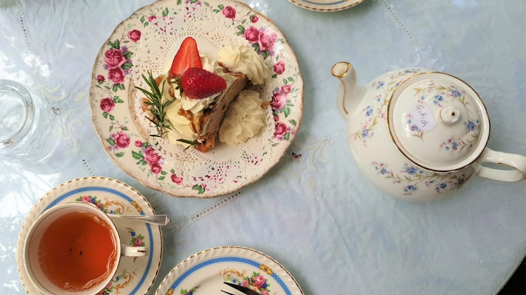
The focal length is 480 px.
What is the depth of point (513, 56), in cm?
48.9
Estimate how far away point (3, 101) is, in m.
0.491
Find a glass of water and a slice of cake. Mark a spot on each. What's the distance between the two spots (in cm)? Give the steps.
Glass of water: at (9, 122), depth ~ 48.8 cm
Slice of cake: at (204, 91), depth ~ 43.8 cm
Offset in the image plane ~ 20.4 cm
Depth offset = 48.8 - 43.8 = 5.0 cm
Straight-line distance = sqrt(offset in the image plane**2 + depth offset**2) = sqrt(20.4**2 + 5.0**2) = 21.0 cm
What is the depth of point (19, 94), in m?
0.482
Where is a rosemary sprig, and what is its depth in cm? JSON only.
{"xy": [156, 105], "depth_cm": 45.7}
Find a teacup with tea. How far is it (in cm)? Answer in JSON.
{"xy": [74, 252], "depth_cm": 44.4}
